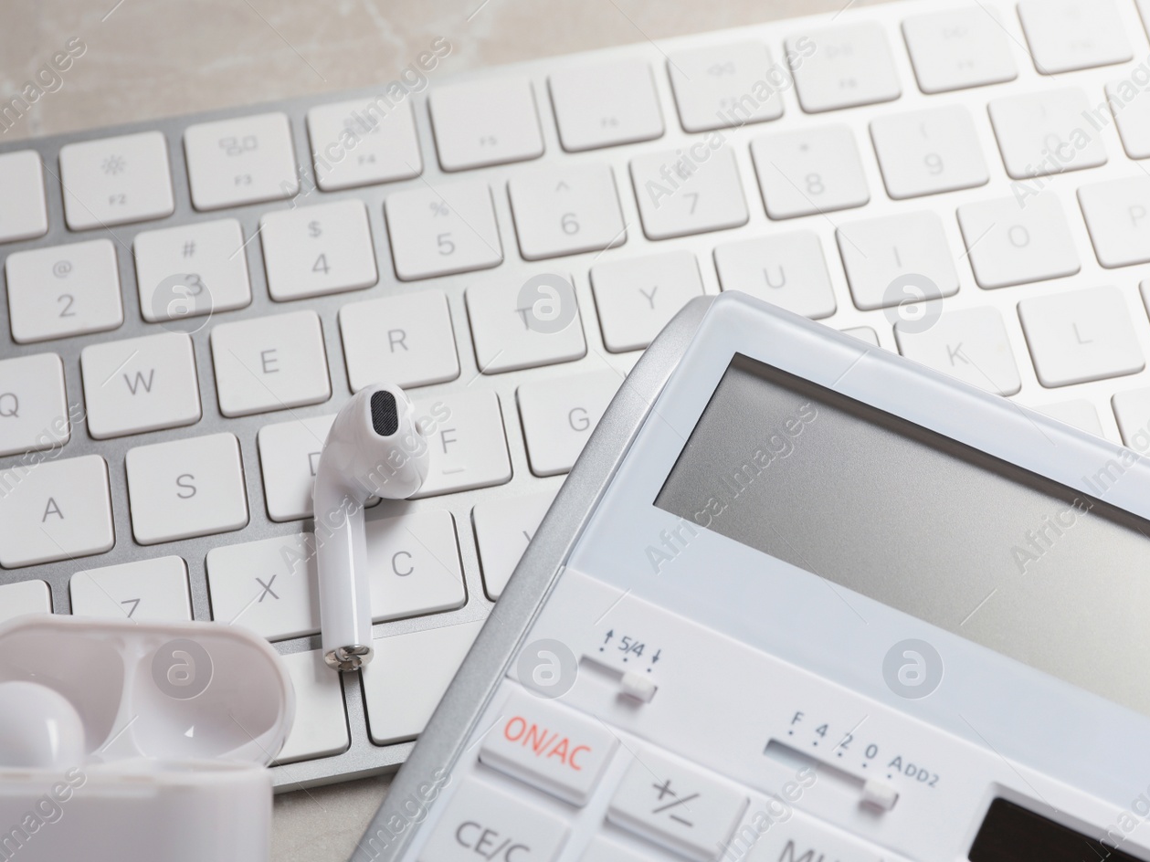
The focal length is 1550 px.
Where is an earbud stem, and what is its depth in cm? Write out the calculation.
Pixel: (342, 570)
Edge pixels: (332, 463), (350, 669)
Size in the image = sqrt((350 - 332)**2 + (669 - 463)**2) = 207 px
Physical size ~ 2.9 cm
Distance from the camera = focal length * physical size / size in the image = 1550 * 2.9 / 207 = 21.7 cm
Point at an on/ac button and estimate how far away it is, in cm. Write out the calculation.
Pixel: (548, 747)
Edge pixels: (493, 726), (606, 767)
Size in the image = sqrt((606 - 493)**2 + (767 - 726)**2) = 120 px
Physical size ~ 1.4 cm
Distance from the camera = focal length * physical size / size in the image = 1550 * 1.4 / 120 = 18.1 cm
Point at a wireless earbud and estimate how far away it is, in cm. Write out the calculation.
Pixel: (341, 509)
Edge pixels: (329, 664), (382, 383)
Size in the image = sqrt((382 - 329)**2 + (664 - 383)**2) = 286 px
Physical size ~ 4.0 cm
Distance from the camera = focal length * physical size / size in the image = 1550 * 4.0 / 286 = 21.7 cm
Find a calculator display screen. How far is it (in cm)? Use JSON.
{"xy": [975, 543], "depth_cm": 19.6}
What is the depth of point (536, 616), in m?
0.191
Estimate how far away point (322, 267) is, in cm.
23.8
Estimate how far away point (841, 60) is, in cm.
25.5
